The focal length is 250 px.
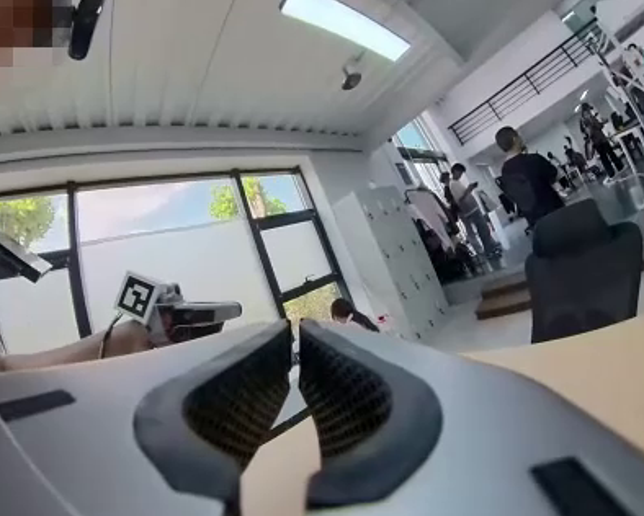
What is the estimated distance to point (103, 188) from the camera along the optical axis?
5.817 feet

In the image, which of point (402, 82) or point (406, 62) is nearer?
point (406, 62)

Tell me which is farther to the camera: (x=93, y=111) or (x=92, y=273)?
(x=92, y=273)

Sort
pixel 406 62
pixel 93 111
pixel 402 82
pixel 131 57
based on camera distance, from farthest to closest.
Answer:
pixel 402 82
pixel 406 62
pixel 93 111
pixel 131 57

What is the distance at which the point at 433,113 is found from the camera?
17.369 feet

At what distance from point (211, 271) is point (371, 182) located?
2.590 meters

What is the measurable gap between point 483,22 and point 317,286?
361.3 centimetres

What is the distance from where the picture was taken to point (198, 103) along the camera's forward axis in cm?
174.1

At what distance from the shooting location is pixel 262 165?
2.815 metres

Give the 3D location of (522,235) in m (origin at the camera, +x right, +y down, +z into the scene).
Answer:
(3.576, -0.226, 3.865)

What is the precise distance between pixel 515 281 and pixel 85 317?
165.59 inches

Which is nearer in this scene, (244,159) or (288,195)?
(244,159)

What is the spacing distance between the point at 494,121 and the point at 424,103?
3.269 m

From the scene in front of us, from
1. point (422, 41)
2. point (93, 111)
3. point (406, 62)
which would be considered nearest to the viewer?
point (93, 111)

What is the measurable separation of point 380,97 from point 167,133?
255.5 centimetres

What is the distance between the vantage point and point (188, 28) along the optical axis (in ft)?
3.340

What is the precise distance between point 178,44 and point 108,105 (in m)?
0.796

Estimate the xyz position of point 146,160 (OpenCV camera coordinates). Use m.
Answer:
(-1.586, -0.814, 1.782)

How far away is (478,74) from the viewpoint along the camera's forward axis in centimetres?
420.0

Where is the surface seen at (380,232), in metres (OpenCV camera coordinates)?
(0.630, -0.262, 2.668)

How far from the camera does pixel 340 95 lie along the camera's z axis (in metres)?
2.399

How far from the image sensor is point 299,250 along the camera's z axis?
295.5 cm

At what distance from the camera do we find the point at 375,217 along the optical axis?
2.685 metres
